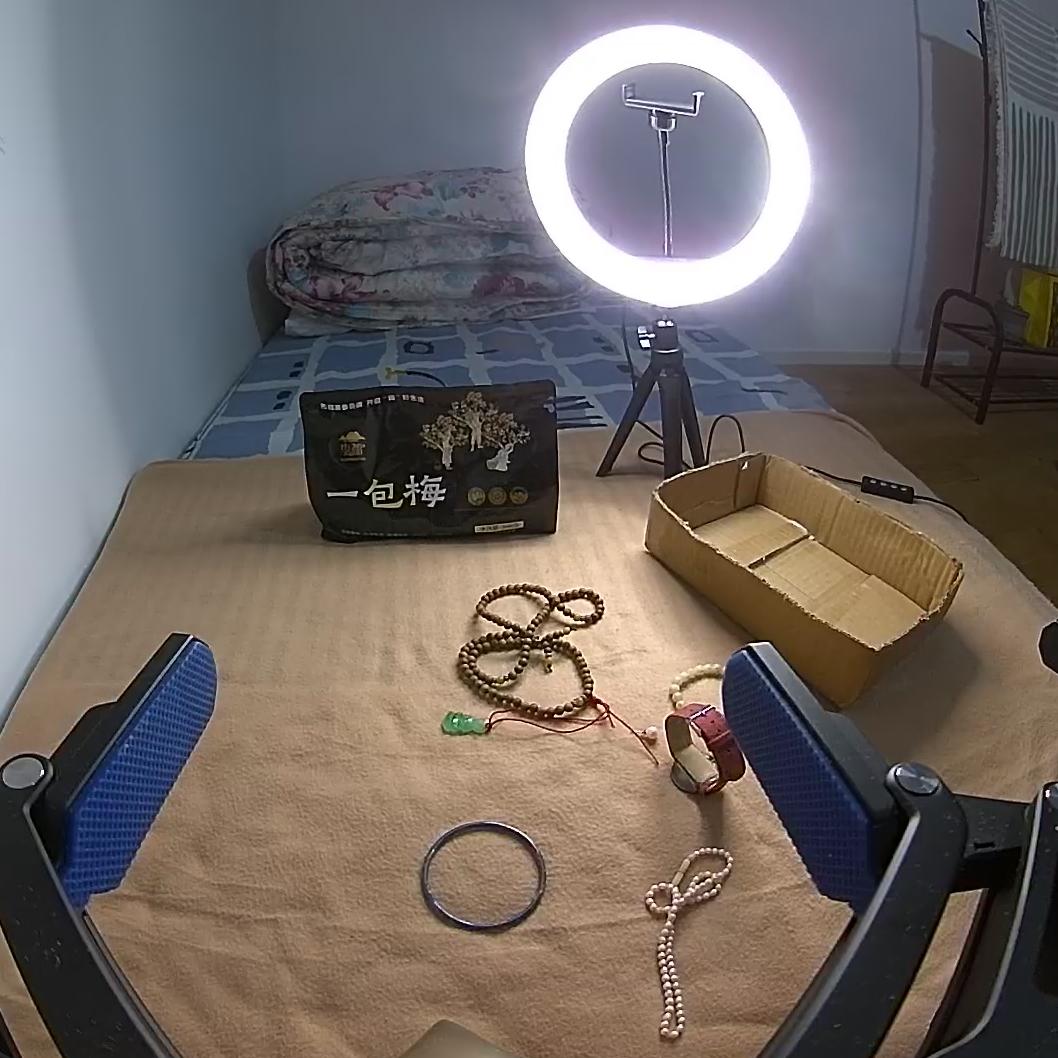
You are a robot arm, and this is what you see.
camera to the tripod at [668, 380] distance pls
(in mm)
569 mm
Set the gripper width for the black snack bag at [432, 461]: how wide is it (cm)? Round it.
14 cm
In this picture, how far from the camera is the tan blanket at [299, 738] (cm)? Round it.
38 cm
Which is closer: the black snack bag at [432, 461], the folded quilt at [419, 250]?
The black snack bag
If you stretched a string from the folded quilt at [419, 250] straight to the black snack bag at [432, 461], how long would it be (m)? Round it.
0.80 m
